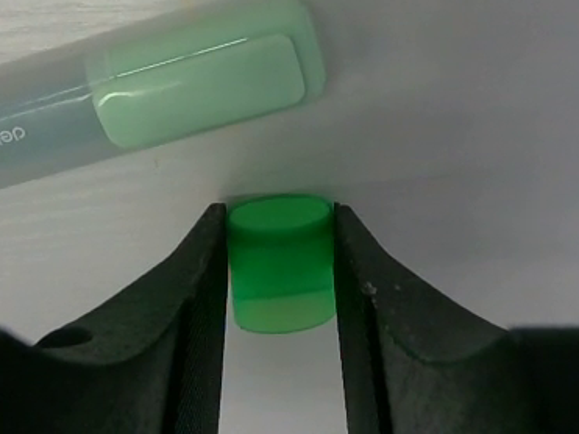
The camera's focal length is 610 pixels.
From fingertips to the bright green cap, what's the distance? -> The bright green cap sits 1.4 cm from the gripper's fingertips.
